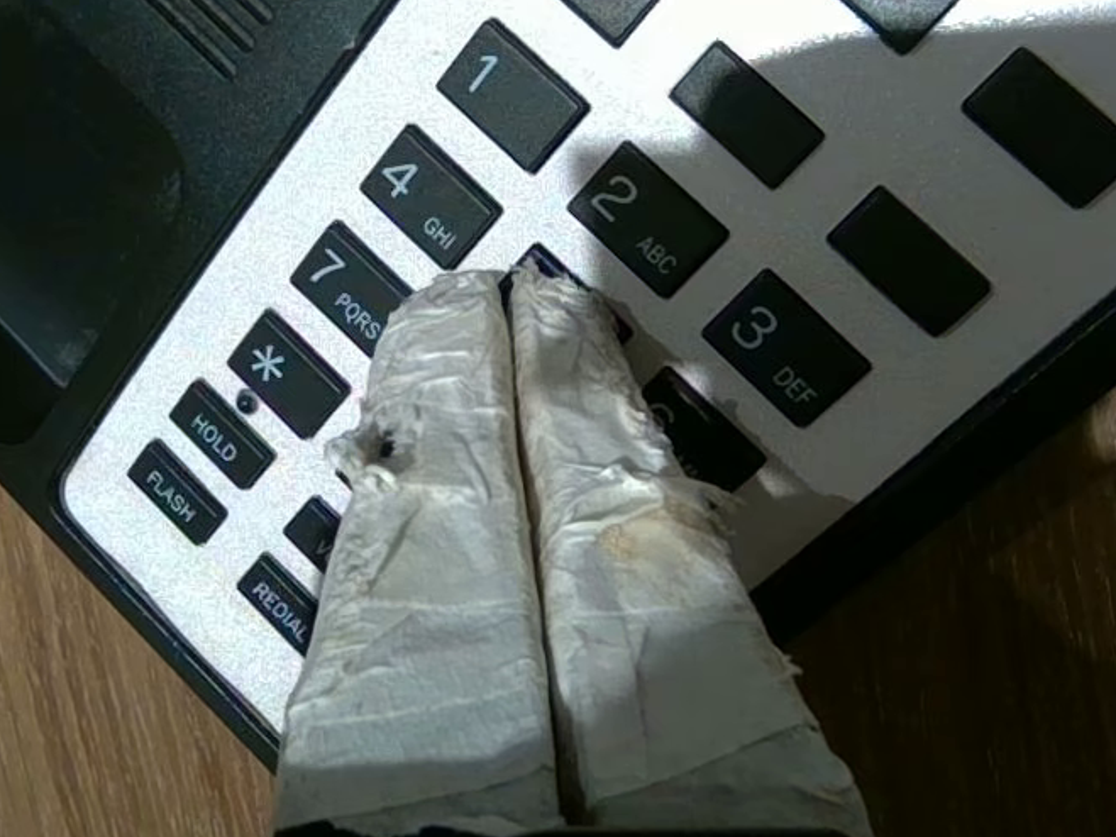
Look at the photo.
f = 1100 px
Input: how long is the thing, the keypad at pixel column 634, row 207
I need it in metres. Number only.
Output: 0.015
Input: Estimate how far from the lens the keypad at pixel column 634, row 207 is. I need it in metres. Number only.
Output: 0.121
